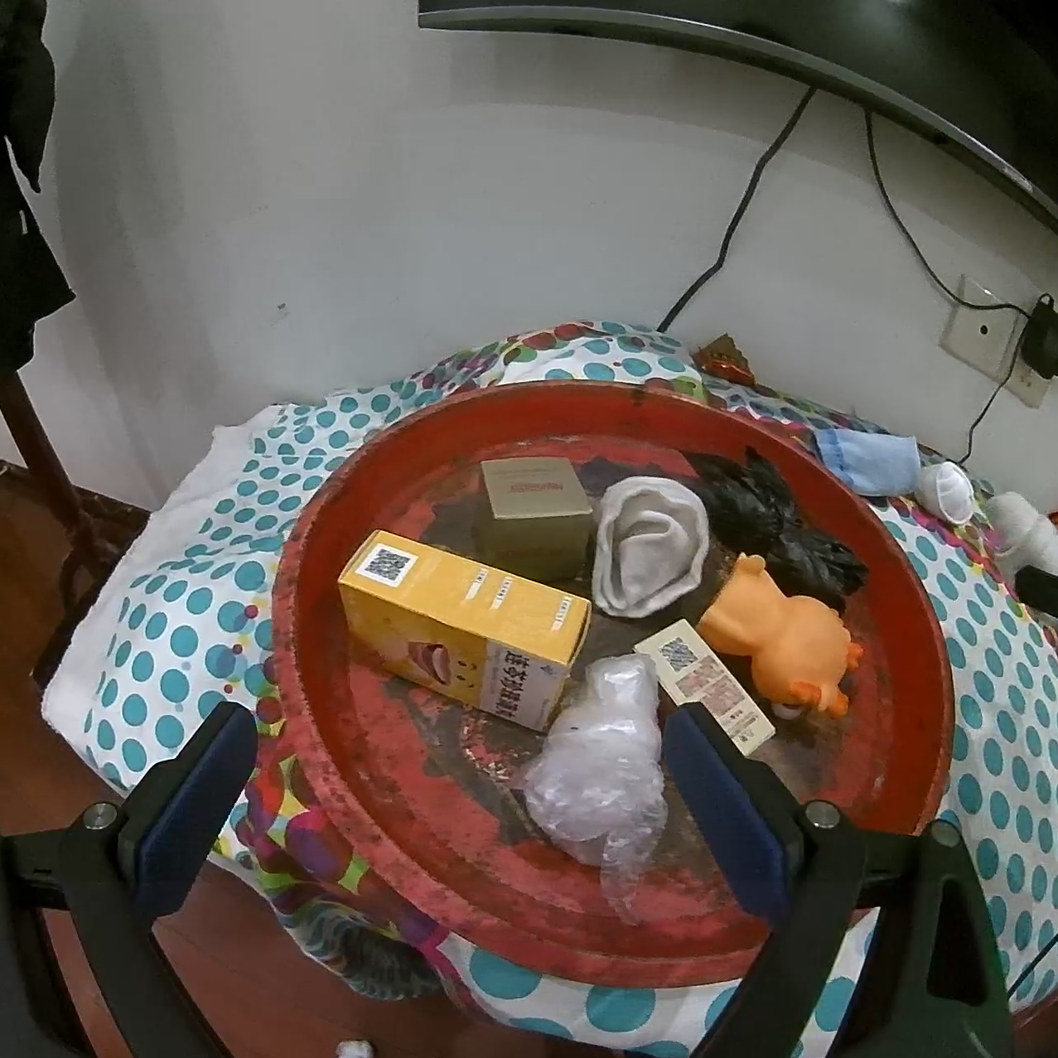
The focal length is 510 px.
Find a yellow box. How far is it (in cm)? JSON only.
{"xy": [463, 635], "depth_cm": 16.7}
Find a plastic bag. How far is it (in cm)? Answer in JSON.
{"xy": [600, 771], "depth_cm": 13.9}
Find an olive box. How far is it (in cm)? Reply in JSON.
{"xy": [533, 519], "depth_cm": 21.5}
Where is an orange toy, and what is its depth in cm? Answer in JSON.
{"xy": [786, 643], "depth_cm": 17.4}
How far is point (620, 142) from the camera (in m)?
0.316
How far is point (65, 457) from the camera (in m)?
1.054
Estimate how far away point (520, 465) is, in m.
0.236
